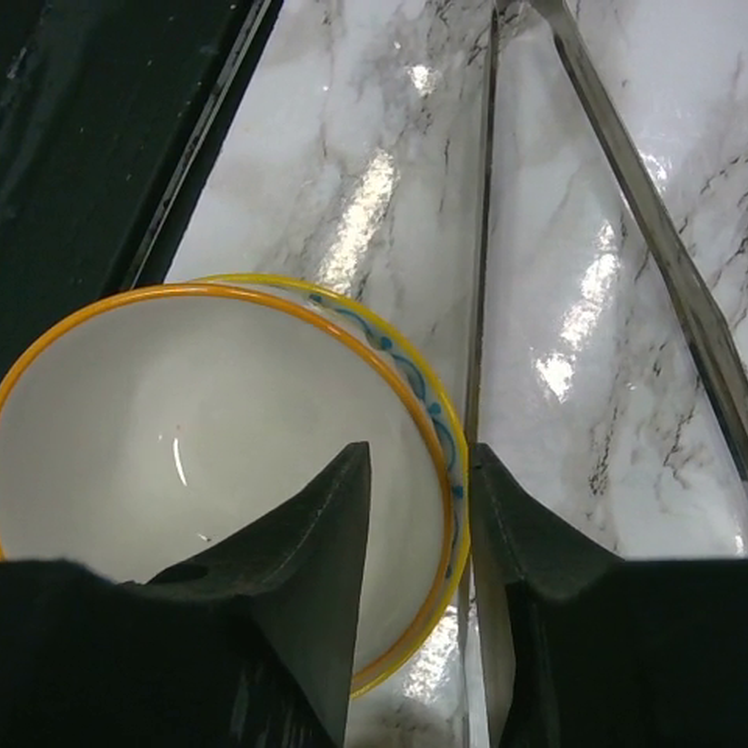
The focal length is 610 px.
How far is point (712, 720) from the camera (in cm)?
2.9
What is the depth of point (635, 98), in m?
0.216
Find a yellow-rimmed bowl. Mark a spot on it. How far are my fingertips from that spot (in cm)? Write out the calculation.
Where the fingertips would meet: at (417, 458), depth ≈ 14.9 cm
Yellow-rimmed bowl: at (169, 412), depth ≈ 16.5 cm
Forward = object depth − fingertip depth = 16.5 − 14.9 = 1.6 cm
Right of the fingertips ≈ -6.8 cm
Down from the fingertips ≈ -1.0 cm
Distance = √(forward² + right² + down²) = √(1.6² + (-6.8)² + (-1.0)²) = 7.1 cm
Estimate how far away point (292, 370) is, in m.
0.160
